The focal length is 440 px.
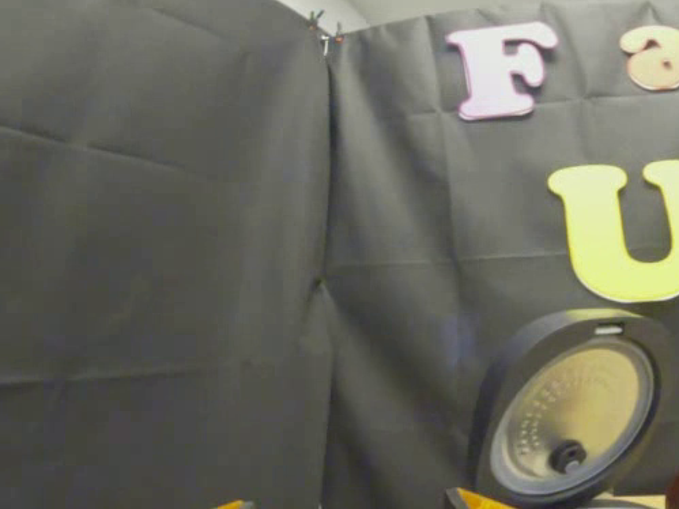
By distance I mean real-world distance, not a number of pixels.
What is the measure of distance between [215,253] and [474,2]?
9.870 ft

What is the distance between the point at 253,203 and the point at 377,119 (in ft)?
1.460

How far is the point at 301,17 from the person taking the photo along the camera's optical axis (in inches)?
46.17

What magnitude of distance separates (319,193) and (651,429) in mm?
894

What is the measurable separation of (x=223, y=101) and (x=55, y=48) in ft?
1.300

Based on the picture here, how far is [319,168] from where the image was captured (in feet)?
3.537

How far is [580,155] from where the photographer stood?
0.829 metres

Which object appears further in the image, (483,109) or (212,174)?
(483,109)

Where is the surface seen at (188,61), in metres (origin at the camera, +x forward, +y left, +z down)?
(0.794, 0.316, -0.463)

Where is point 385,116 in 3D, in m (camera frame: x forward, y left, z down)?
(1.080, -0.119, -0.411)

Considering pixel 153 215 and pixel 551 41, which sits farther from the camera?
pixel 551 41

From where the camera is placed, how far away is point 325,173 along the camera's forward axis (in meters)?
1.098

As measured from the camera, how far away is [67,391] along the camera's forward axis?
0.501m

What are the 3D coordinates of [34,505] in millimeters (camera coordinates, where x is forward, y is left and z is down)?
(396, 433, 385)

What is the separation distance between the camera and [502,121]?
36.77 inches

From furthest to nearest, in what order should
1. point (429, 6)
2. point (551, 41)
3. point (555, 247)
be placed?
point (429, 6) → point (551, 41) → point (555, 247)

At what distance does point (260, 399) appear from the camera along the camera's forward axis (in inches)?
30.84

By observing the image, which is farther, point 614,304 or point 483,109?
point 483,109

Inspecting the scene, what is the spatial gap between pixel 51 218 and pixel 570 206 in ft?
3.076

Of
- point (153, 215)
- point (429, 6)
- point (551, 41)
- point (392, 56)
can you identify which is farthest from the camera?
point (429, 6)

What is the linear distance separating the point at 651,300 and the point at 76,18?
1229mm

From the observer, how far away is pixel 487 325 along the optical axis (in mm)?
840

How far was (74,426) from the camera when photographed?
1.616 feet
